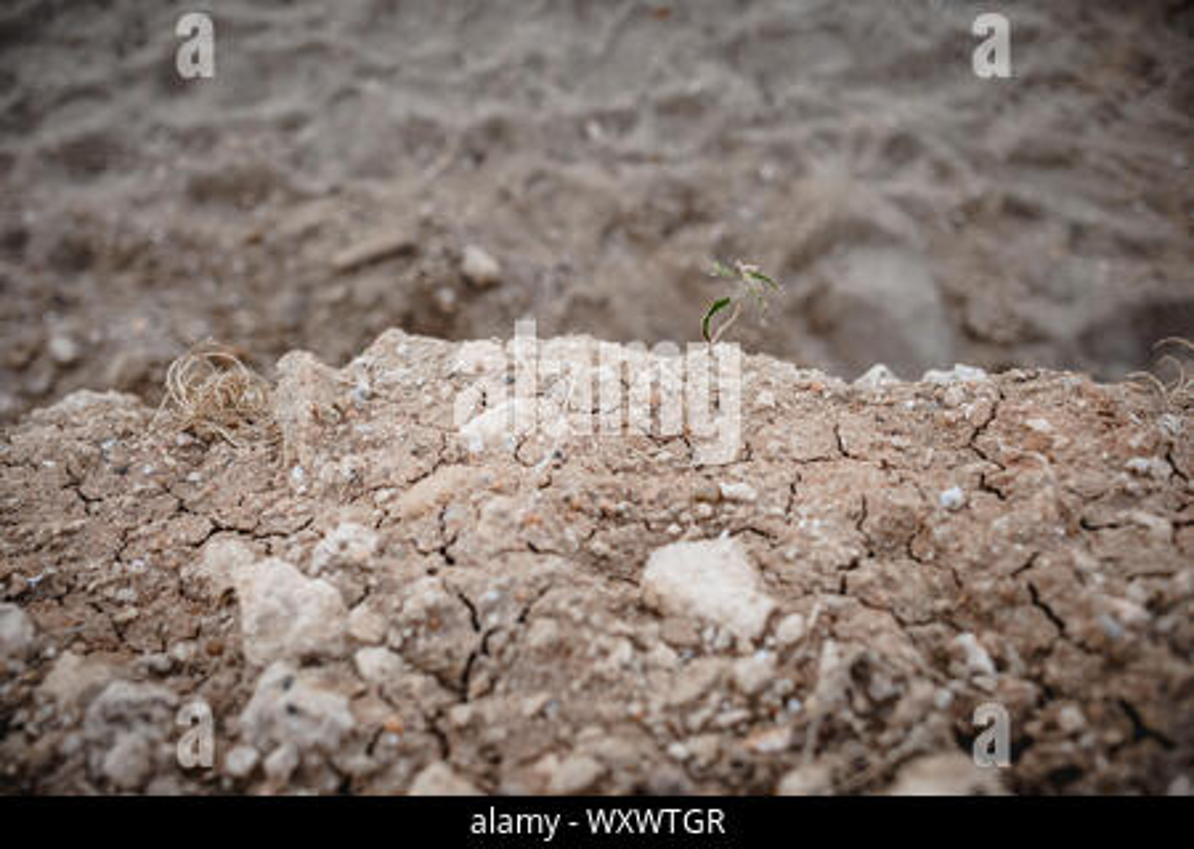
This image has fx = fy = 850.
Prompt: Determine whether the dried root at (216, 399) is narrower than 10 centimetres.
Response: yes

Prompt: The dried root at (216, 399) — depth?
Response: 40.0 centimetres

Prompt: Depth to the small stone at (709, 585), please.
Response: 30.8 centimetres

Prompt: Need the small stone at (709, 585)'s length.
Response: 4.8 centimetres

